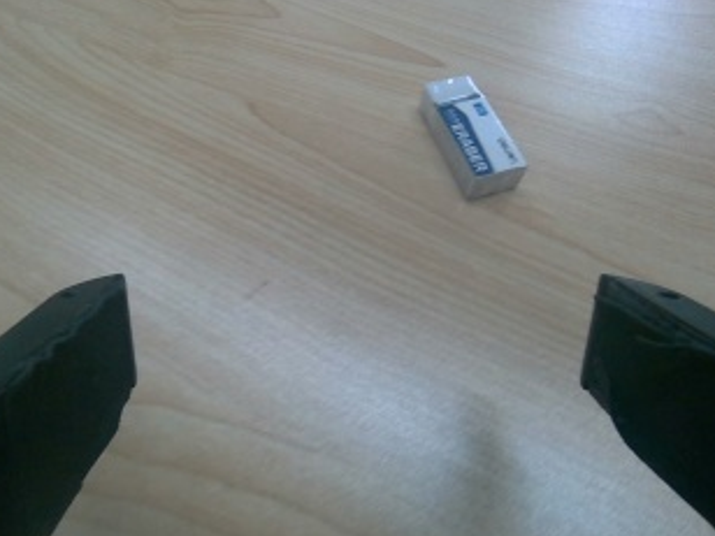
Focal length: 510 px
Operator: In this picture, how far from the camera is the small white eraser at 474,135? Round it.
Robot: approx. 16 centimetres
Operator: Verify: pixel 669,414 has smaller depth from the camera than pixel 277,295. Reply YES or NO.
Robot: YES
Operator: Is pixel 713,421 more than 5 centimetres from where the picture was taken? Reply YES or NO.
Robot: YES
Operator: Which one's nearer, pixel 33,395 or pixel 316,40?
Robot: pixel 33,395
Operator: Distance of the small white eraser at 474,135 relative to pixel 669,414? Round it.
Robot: approx. 11 centimetres
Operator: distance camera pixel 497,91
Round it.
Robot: approx. 19 centimetres
